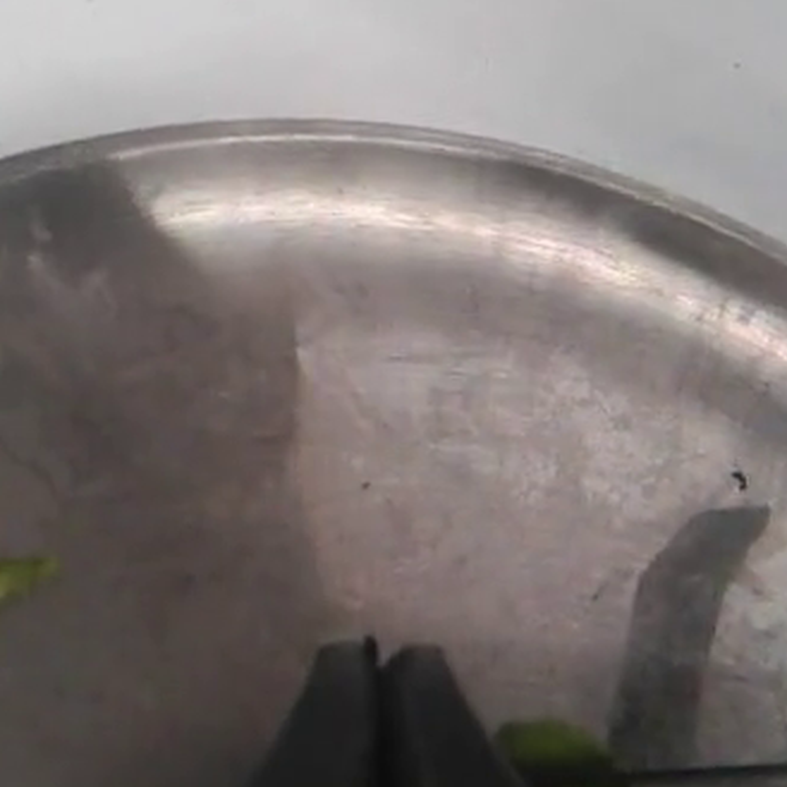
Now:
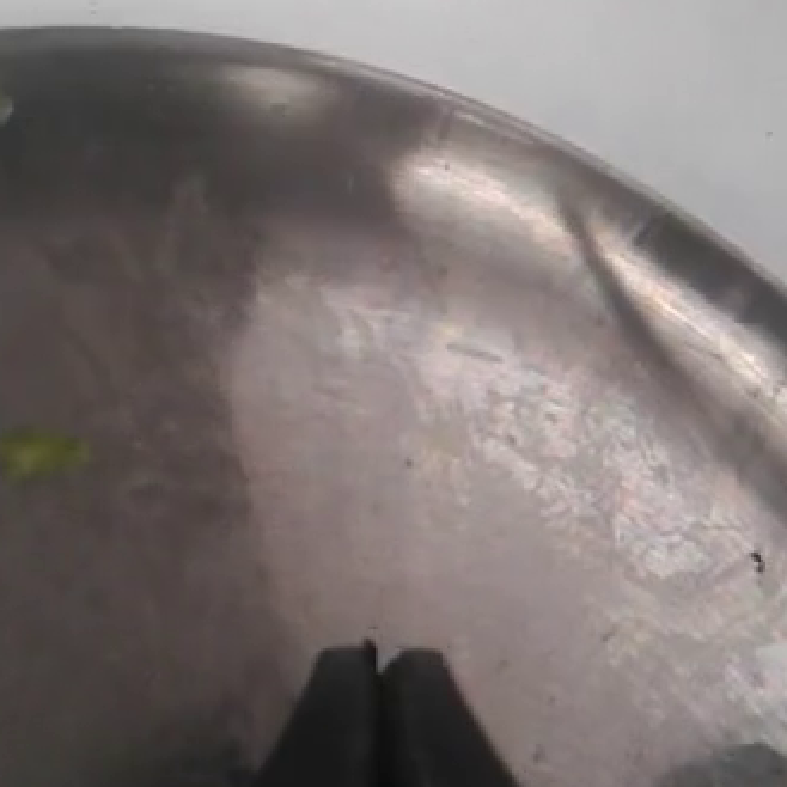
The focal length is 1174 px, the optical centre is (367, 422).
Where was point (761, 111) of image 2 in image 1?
out of view
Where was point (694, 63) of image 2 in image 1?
out of view
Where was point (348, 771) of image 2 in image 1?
on the gripper
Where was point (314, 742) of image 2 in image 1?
on the gripper
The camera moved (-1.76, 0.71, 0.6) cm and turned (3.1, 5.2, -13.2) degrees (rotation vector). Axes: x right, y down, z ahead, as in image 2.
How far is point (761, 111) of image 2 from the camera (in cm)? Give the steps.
Same point in image 1: out of view, so can't triangulate
Estimated depth ~ 24.8 cm
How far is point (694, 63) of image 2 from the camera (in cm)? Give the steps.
Same point in image 1: out of view, so can't triangulate
Estimated depth ~ 24.1 cm
